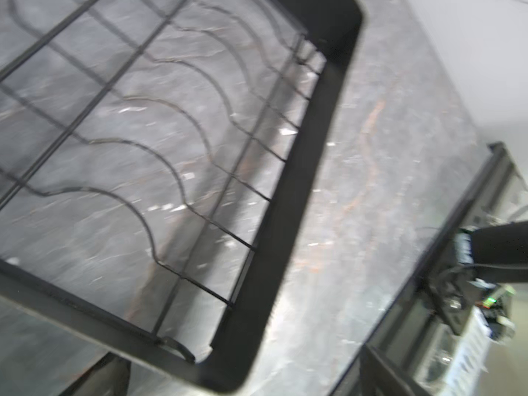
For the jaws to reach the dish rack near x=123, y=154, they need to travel 7.9 cm left, 4.7 cm up and 10.4 cm forward.
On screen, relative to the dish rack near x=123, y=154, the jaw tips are lower.
